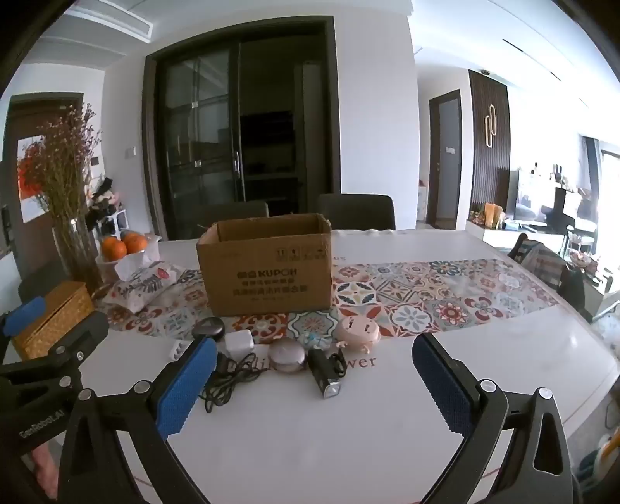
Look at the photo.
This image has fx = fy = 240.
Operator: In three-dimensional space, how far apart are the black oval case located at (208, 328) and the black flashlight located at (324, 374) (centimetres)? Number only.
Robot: 20.9
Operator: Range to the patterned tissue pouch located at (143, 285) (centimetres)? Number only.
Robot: 45.3
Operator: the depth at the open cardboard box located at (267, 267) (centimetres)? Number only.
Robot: 39.4
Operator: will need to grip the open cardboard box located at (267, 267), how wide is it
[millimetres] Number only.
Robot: 226
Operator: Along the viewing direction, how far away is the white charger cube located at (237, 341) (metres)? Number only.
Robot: 0.336
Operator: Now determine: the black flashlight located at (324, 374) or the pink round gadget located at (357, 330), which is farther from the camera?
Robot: pink round gadget
